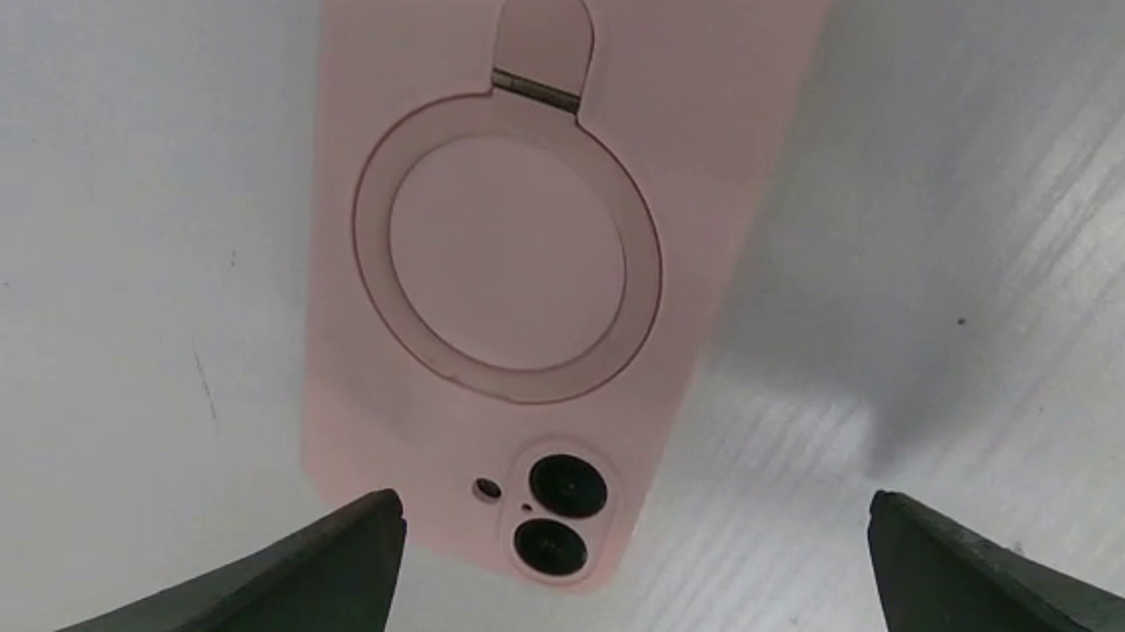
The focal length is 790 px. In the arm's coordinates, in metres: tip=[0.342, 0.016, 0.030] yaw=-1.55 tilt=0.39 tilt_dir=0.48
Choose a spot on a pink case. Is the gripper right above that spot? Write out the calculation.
Pink case: pixel (555, 104)
Where the gripper would land: (646, 471)
Error right in the picture ~ -0.016 m
Error up in the picture ~ 0.069 m
Picture right, in the arm's axes = (cos(yaw), sin(yaw)) = (cos(-1.55), sin(-1.55)) = (0.021, -1.000)
Picture up, in the arm's axes = (-sin(yaw), cos(yaw)) = (1.000, 0.021)
Move = error right * picture right + error up * picture up = -0.016 * (0.021, -1.000) + 0.069 * (1.000, 0.021) = (0.069, 0.017) m
Target = tip + move = (0.342, 0.016) + (0.069, 0.017) = (0.411, 0.033) m
Distance to move = sqrt(0.069**2 + 0.017**2) = 0.071 m
Lined up (within 0.02 m)? 0.071 >= 0.02, so no
